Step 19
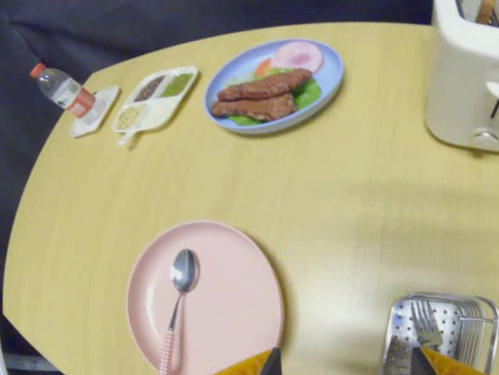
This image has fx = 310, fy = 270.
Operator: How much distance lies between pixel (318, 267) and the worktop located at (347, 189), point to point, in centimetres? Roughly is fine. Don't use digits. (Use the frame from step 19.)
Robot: Ten centimetres.
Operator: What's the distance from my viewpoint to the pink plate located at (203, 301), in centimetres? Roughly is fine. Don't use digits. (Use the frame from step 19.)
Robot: Thirty-two centimetres.
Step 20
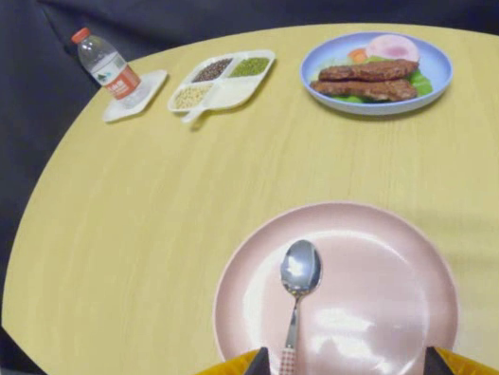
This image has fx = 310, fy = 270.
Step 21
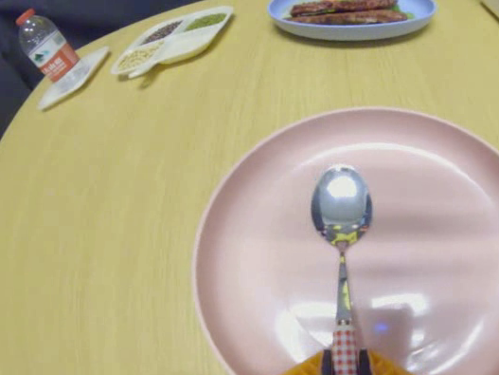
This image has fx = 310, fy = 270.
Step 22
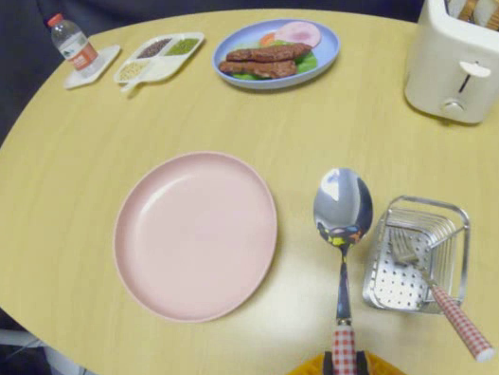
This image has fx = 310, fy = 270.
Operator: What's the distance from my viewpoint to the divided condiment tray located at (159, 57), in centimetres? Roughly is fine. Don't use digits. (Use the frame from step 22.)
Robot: Fifty-two centimetres.
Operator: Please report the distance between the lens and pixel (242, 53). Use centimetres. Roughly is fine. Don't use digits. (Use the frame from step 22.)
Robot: Forty-four centimetres.
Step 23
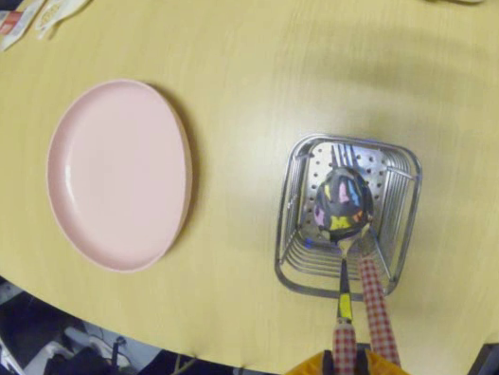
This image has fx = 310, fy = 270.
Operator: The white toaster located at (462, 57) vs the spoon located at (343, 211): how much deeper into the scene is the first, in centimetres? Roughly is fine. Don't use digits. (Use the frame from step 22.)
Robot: Eight centimetres.
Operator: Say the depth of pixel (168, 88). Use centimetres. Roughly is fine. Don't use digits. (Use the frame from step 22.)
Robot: Fifty centimetres.
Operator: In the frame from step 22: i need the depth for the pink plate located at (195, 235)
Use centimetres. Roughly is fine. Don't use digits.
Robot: Thirty-five centimetres.
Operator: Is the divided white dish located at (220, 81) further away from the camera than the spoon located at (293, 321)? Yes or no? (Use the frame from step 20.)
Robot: Yes.
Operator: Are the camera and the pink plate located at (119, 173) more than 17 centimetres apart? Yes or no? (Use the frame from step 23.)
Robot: Yes.
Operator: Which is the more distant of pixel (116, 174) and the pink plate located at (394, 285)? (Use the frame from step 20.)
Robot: Pixel (116, 174).
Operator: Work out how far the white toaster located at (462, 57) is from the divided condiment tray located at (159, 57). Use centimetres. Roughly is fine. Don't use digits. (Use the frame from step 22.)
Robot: Fifty-one centimetres.
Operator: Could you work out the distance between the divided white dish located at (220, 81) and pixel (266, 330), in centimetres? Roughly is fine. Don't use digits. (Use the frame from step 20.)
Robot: Forty centimetres.
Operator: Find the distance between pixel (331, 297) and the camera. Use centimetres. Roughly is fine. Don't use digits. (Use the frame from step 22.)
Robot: Twenty-eight centimetres.
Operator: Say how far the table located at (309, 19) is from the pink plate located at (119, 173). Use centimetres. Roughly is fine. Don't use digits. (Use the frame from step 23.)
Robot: Twenty-six centimetres.
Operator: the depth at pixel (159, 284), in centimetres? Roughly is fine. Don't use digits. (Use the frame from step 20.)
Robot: Thirty-one centimetres.
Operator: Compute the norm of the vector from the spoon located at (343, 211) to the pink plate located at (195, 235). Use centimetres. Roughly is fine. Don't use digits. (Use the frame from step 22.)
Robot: Twenty-two centimetres.
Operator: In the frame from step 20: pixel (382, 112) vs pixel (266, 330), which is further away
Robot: Pixel (382, 112).
